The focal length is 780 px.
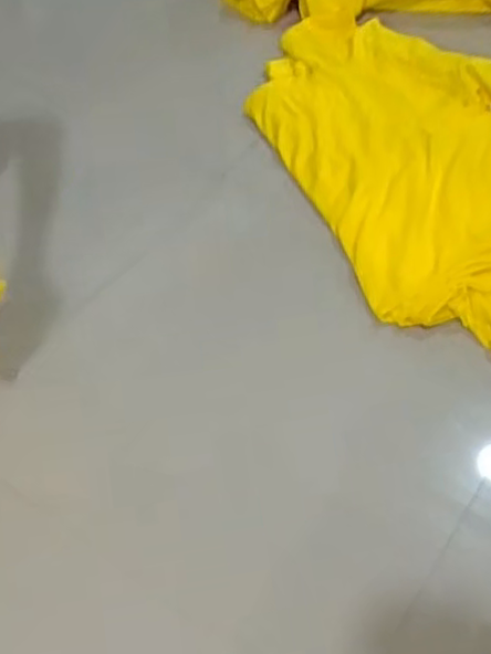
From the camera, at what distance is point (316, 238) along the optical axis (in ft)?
3.774

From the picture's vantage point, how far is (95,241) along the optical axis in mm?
1207

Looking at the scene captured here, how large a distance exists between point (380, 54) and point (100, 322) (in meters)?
0.690

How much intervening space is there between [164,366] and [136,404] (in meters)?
0.062

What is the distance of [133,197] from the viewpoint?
1275 millimetres

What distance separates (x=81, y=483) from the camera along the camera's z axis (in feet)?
3.173

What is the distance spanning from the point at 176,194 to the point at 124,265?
0.172 meters

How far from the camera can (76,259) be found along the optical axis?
3.863 feet

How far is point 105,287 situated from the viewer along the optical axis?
113.3cm

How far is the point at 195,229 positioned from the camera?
3.966 ft

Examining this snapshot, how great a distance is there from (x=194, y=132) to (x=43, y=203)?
0.276m

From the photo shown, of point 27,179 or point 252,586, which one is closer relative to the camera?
point 252,586

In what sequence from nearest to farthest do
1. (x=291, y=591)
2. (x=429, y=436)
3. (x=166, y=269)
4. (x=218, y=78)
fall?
(x=291, y=591) < (x=429, y=436) < (x=166, y=269) < (x=218, y=78)

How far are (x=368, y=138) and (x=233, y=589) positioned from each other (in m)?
0.742

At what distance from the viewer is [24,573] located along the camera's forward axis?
3.030 ft

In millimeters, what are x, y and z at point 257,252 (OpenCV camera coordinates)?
(18, -105, 1141)

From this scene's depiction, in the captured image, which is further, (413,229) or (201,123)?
(201,123)

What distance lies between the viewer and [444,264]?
3.626ft

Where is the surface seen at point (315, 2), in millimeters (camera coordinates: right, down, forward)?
(130, -579, 1473)

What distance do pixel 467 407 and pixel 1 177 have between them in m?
0.780

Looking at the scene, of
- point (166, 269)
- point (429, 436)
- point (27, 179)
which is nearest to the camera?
point (429, 436)

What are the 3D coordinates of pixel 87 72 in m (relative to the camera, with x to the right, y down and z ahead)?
(-0.277, -0.450, 1.486)

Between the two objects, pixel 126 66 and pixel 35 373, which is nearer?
pixel 35 373
